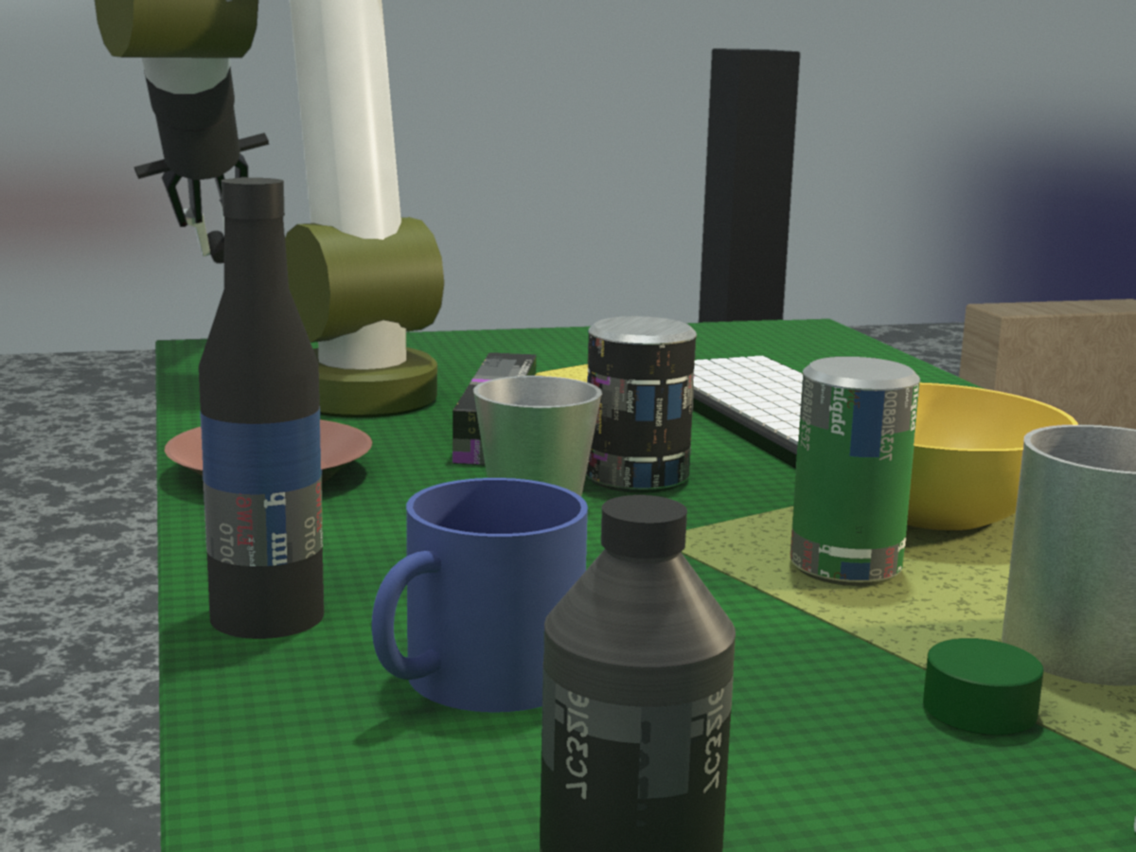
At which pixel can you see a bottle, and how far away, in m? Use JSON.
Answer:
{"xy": [636, 695], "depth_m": 0.492}

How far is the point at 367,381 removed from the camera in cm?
115.4

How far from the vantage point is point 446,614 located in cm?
66.9

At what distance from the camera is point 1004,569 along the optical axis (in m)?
0.869

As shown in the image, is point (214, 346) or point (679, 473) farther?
point (679, 473)

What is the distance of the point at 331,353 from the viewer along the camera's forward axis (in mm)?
1180

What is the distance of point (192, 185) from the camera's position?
1340 mm

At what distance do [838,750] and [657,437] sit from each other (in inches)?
14.43

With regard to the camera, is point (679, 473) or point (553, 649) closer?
point (553, 649)

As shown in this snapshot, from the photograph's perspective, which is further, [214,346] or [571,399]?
[571,399]

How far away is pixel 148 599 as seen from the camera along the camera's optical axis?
2.959 m

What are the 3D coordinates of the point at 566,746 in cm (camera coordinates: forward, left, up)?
(50.9, 0.1, -11.2)

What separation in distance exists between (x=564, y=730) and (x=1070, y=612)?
0.324 meters

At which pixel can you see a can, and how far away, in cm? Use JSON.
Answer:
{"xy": [853, 470], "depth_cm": 81.5}

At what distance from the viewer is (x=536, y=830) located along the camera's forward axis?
57.8 centimetres

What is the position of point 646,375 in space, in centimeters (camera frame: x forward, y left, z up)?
(97.0, -5.2, 3.4)

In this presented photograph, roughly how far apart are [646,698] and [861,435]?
1.168 feet

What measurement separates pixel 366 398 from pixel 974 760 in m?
0.640

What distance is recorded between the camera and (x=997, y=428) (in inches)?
39.76
